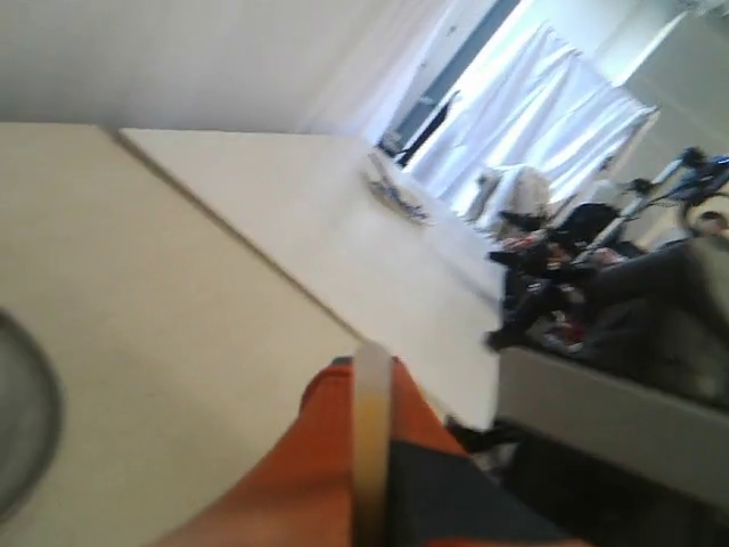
The depth of the surface at (343, 501) is 0.067 m.
The estimated depth of the surface at (270, 475) from the camera is 0.073 m.
The surface at (270, 475) and the surface at (343, 501) sit about 0.011 m from each other.
The z-distance from the camera to the surface at (296, 513) is 0.064 m.
The range from the camera to the surface at (68, 67) is 0.855 m.
The distance from the camera to the surface at (440, 465) is 0.077 m.
The 3D distance between the surface at (133, 335) and the surface at (68, 67) comes to 0.514 m.
